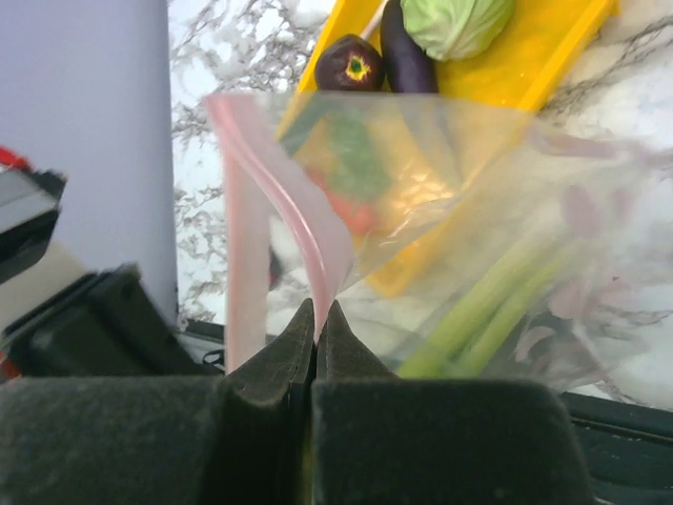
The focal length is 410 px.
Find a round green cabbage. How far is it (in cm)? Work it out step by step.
Location: (452, 28)
Edge pixels: (406, 31), (501, 31)
Size in pixels = 501 - 406 = 95 px
Actual size: about 8.4 cm
Depth = focal length * actual size / size in pixels = 410 * 8.4 / 95 = 36.3 cm
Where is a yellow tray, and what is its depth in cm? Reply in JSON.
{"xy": [529, 58], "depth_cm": 37.9}
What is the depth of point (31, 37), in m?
0.634
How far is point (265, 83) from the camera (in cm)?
60.1
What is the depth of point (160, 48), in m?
0.798
